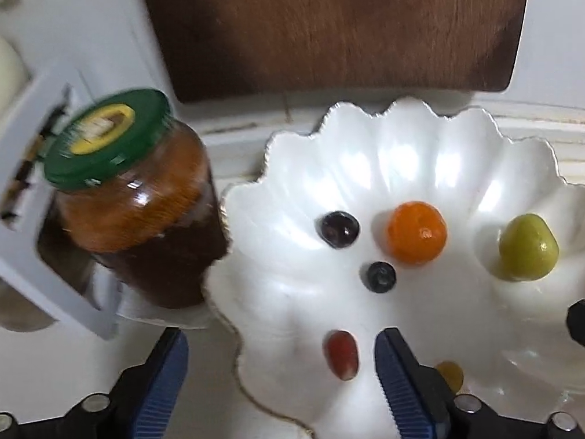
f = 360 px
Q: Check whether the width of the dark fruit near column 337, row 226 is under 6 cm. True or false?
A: True.
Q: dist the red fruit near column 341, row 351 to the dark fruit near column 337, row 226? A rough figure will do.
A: 9 cm.
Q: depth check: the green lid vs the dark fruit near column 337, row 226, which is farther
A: The dark fruit.
